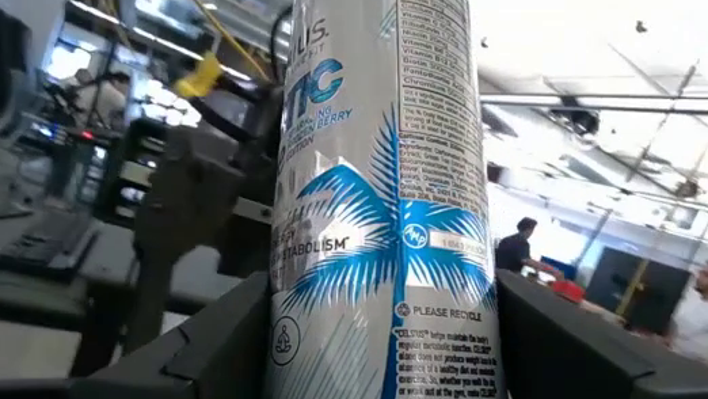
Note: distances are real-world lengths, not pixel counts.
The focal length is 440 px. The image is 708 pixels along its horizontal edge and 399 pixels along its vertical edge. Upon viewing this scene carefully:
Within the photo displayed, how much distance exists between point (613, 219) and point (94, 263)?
15.947 ft

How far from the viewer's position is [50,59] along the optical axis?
170.73 inches

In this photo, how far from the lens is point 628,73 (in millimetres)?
3753

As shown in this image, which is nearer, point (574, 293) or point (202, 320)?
point (202, 320)

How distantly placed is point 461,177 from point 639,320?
2978 mm

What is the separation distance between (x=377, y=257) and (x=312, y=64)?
50mm

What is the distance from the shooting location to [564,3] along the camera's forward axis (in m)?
3.331

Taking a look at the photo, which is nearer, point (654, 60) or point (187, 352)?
point (187, 352)

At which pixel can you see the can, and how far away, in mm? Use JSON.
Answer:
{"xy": [380, 238], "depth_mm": 83}

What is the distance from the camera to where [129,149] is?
8.71 inches

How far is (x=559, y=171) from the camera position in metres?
5.006

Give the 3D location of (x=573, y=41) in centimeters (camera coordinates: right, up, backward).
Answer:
(181.5, 130.8, -370.9)

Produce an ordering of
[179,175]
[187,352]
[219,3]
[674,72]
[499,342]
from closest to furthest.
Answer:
1. [187,352]
2. [499,342]
3. [179,175]
4. [674,72]
5. [219,3]

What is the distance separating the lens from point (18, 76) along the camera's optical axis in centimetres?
425.8

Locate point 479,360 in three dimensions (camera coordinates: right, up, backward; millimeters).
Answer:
(23, -29, -80)

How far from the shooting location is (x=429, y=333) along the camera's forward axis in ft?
0.252

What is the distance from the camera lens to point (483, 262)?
0.294ft

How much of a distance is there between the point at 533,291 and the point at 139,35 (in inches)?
201.57
